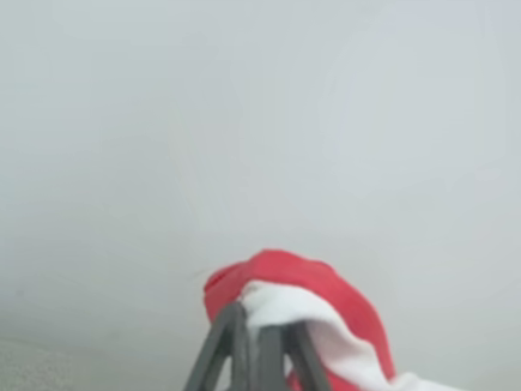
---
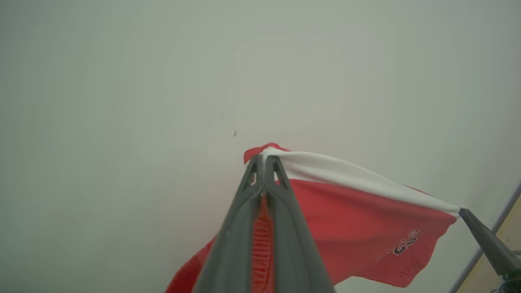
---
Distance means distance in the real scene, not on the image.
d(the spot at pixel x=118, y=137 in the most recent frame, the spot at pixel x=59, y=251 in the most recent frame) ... 7 inches
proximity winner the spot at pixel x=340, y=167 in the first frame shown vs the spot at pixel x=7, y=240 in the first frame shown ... the spot at pixel x=7, y=240 in the first frame shown
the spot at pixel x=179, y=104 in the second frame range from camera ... 10 inches
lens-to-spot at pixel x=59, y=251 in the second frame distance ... 10 inches
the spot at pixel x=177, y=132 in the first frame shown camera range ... 17 inches
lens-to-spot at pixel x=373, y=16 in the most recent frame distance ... 15 inches
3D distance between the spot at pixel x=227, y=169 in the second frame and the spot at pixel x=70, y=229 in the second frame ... 9 inches
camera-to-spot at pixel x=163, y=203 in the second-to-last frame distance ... 18 inches
